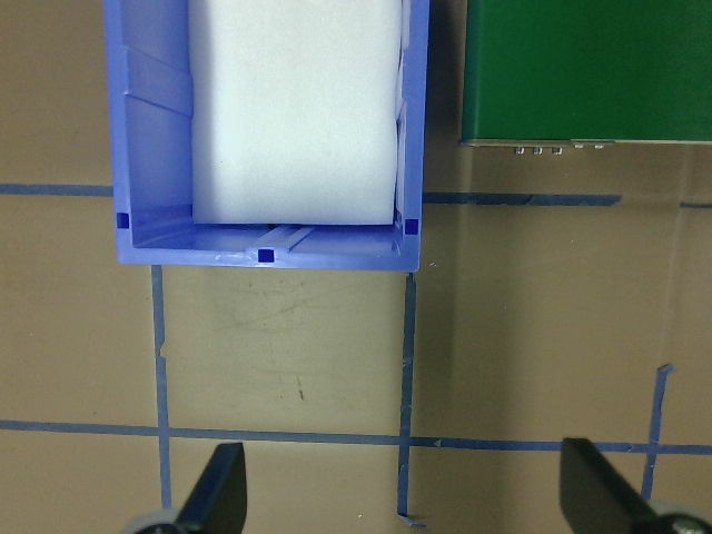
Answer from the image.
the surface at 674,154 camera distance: 444 millimeters
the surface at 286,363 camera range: 493 millimeters
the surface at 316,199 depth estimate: 432 millimeters
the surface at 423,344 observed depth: 483 millimeters
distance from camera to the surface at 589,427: 489 millimeters
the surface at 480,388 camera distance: 488 millimeters
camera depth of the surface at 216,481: 120 millimeters
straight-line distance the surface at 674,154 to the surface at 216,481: 469 millimeters
